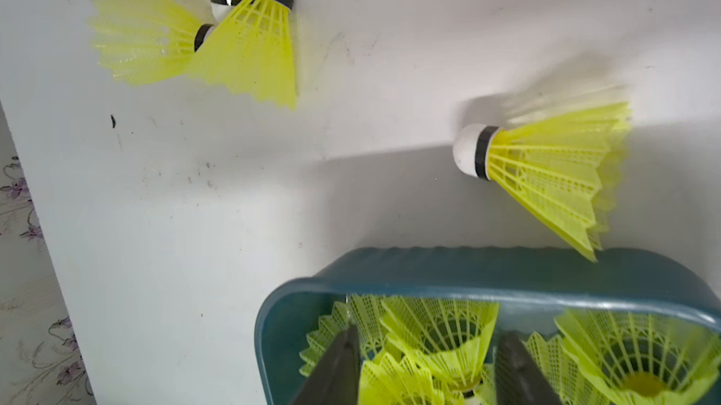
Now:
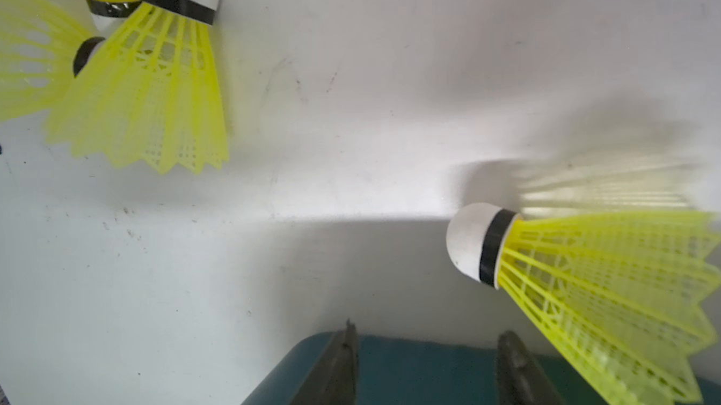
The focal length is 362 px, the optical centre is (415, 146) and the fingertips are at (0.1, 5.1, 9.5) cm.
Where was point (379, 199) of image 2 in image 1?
[403, 134]
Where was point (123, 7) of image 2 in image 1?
out of view
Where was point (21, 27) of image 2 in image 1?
[162, 16]
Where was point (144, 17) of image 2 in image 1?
[251, 2]
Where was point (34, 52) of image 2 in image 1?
[169, 32]
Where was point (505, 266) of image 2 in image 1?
[491, 165]
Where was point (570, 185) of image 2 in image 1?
[541, 109]
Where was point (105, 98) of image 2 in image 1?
[225, 51]
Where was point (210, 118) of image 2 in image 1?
[288, 72]
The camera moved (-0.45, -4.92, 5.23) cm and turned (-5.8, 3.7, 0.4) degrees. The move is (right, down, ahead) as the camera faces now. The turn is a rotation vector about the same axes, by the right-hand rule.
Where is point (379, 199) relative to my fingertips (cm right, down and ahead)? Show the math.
Same point in image 1: (403, 134)
Lens distortion: small
Without the rotation = (403, 134) rotated by (5.8, -3.7, -0.4) degrees = (379, 97)
Parallax in y = 97 − 199 = -102 px
Pixels from centre = 97 − 146 = -49 px
Depth = (focal length × move down − pixels from centre × move ahead) / parallax = (362 × (-4.92) − (-49) × 5.23) / (-102) = (-1781.04 − (-256.27)) / (-102) = -1524.77 / (-102) = 14.9 cm
Right of the camera = (x − centre x) × depth / focal length = (379 − 415) × 14.9 / 362 = -1.5 cm
Down from the camera = (y − centre y) × depth / focal length = (199 − 146) × 14.9 / 362 = 2.2 cm
Offset = (right, down, depth) − fingertips = (-1.5, 2.2, 14.9) − (0.1, 5.1, 9.5) = (-1.6, -2.9, 5.4) cm
Between the fingers? no
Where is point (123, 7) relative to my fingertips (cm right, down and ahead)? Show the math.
Same point in image 1: out of view, so can't triangulate
Depth ≈ 14.0 cm
Right of the camera ≈ -11.3 cm
Down from the camera ≈ -5.0 cm
Offset = (right, down, depth) − fingertips = (-11.3, -5.0, 14.0) − (0.1, 5.1, 9.5) = (-11.4, -10.1, 4.5) cm
Between the fingers? no
